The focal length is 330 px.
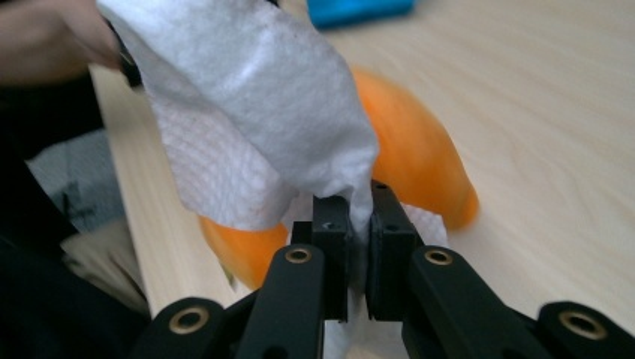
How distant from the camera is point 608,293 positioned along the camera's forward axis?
155 mm

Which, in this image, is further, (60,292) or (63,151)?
(63,151)

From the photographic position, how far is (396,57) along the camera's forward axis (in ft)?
0.990

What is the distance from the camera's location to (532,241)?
0.580ft

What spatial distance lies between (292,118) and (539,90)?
0.792 ft

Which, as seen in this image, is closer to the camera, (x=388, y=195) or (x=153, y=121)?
(x=388, y=195)

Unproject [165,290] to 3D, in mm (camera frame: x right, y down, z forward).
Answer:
(-96, 70, 204)

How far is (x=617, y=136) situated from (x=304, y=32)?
0.760 ft

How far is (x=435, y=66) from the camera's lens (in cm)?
28.2

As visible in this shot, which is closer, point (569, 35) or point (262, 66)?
point (262, 66)

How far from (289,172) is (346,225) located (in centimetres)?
2.1

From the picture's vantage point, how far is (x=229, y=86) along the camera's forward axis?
0.072 m

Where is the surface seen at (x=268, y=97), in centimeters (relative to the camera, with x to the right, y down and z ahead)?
(-1.1, -1.9, 7.5)

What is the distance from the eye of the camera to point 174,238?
228mm

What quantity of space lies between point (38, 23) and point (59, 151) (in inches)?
61.72

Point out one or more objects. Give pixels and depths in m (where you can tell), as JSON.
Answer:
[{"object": "orange ball", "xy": [418, 150]}, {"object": "tissue", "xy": [255, 118], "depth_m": 0.077}]

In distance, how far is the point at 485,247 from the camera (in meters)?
0.180

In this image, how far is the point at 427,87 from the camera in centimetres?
26.9
